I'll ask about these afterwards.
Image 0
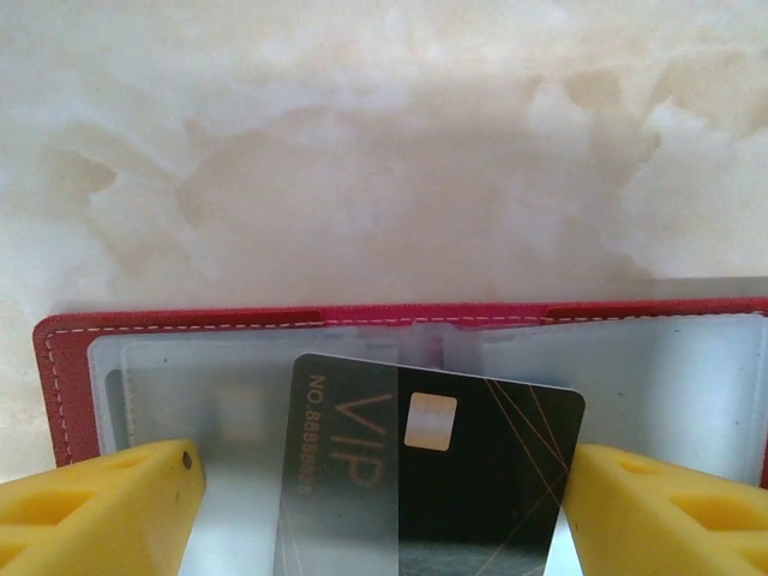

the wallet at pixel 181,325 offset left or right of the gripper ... left: 4.0 cm
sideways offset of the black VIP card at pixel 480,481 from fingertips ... right: 1.9 cm
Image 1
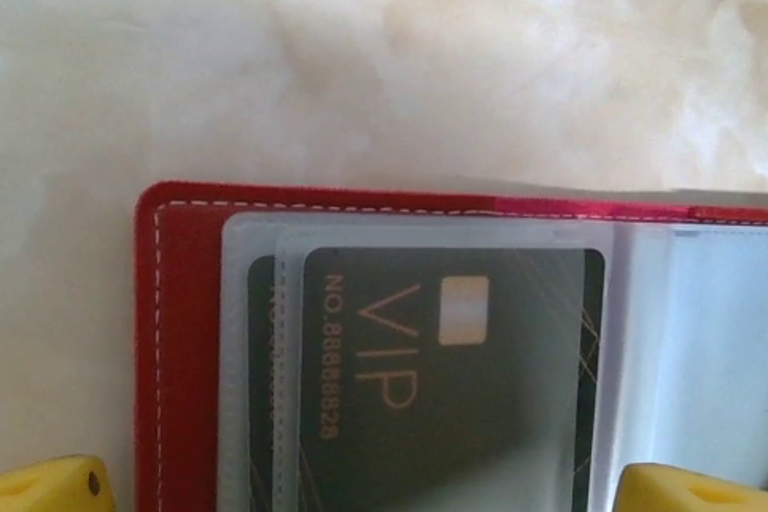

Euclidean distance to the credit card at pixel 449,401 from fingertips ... 2.1 cm
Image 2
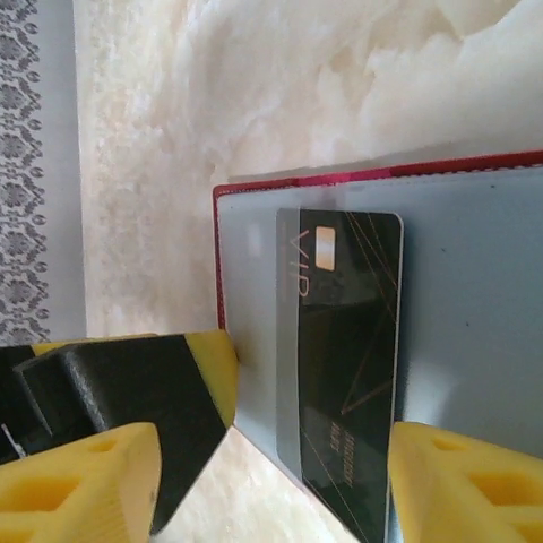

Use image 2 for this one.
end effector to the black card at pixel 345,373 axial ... 3.0 cm
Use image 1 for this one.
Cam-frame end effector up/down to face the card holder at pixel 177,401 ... up
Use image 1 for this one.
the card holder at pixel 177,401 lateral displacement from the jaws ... left: 2.9 cm
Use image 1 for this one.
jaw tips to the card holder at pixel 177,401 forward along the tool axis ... 0.7 cm
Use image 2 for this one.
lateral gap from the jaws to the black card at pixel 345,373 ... right: 2.0 cm
